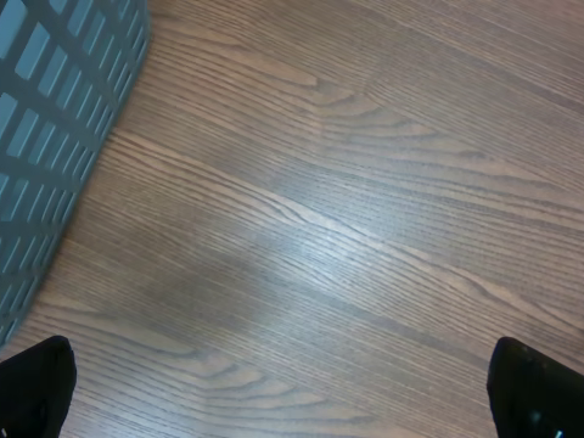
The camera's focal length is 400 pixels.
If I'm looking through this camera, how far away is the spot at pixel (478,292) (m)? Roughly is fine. Roughly 0.40m.
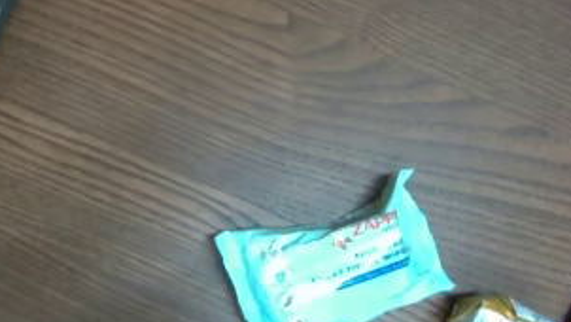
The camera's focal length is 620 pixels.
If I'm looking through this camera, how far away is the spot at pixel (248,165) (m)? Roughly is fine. Roughly 0.38m.
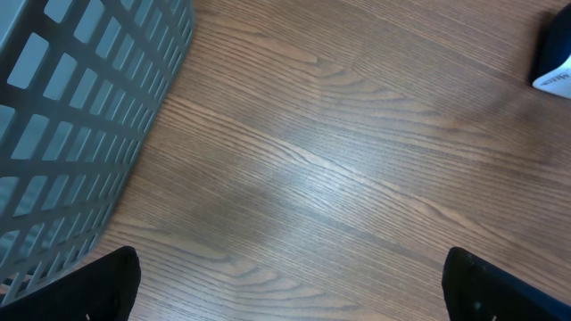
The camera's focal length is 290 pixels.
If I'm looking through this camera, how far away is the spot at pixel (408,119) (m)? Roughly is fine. Roughly 0.39m.
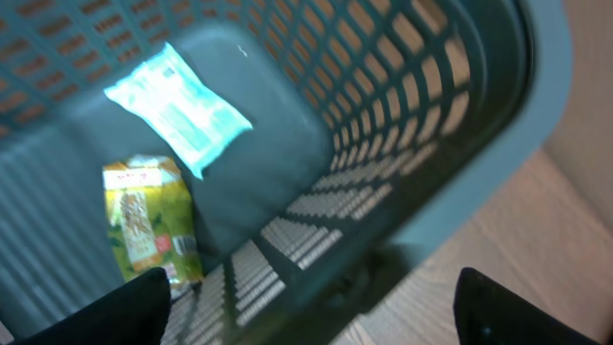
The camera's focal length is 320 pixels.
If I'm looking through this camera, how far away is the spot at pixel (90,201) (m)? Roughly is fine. Roughly 0.32m.
